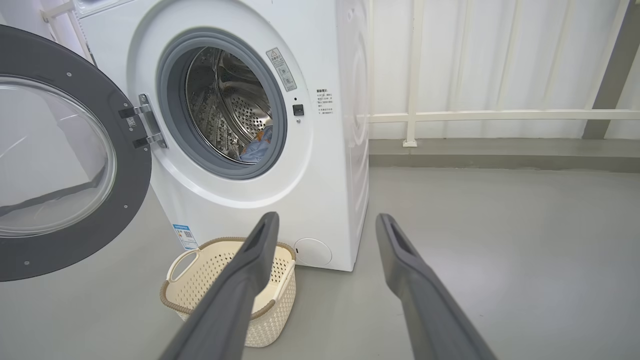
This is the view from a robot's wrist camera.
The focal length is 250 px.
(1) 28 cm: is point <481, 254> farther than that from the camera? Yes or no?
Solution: Yes
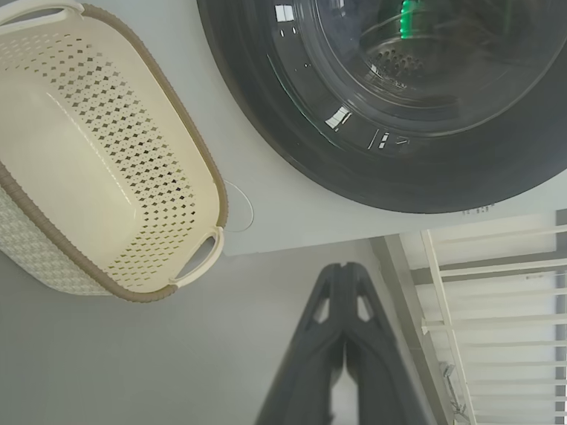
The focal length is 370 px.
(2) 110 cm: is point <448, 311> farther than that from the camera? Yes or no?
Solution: Yes
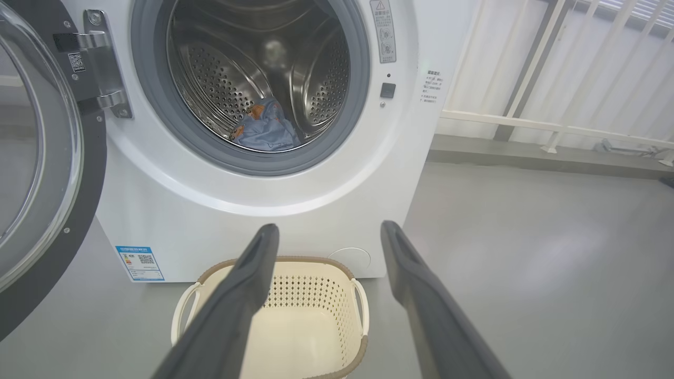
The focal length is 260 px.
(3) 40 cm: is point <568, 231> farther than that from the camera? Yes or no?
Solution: Yes
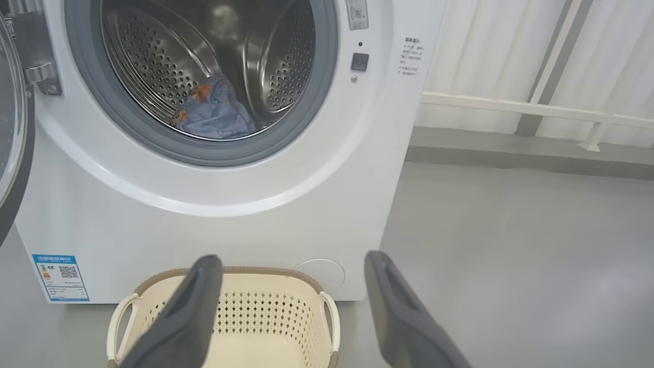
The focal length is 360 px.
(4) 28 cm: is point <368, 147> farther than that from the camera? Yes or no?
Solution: Yes
